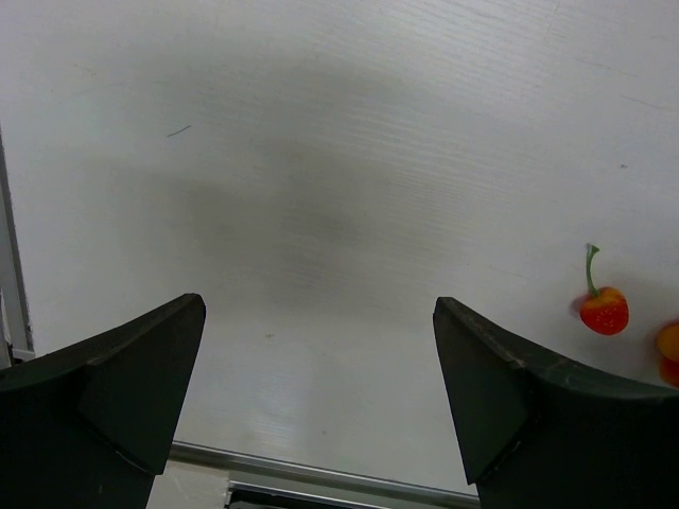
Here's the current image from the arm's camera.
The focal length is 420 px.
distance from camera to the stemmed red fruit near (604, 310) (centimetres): 23.6
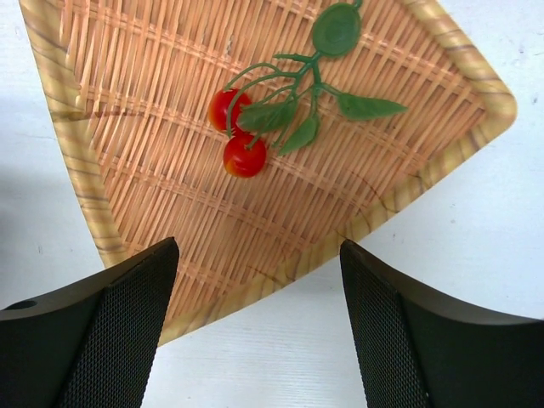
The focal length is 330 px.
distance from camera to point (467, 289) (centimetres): 23.6
